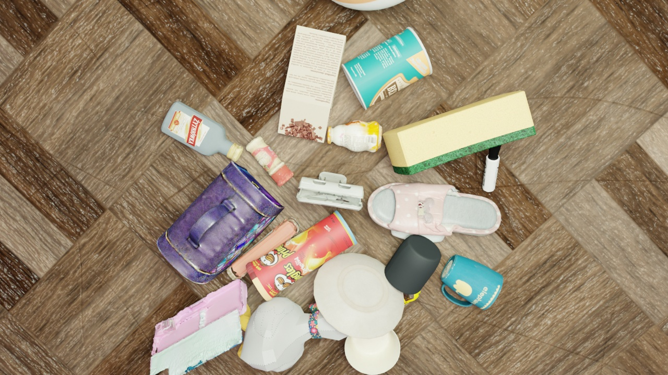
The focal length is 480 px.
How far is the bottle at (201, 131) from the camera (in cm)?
97.5
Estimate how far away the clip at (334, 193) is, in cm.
93.7
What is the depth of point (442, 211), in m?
0.933
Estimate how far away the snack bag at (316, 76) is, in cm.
94.5
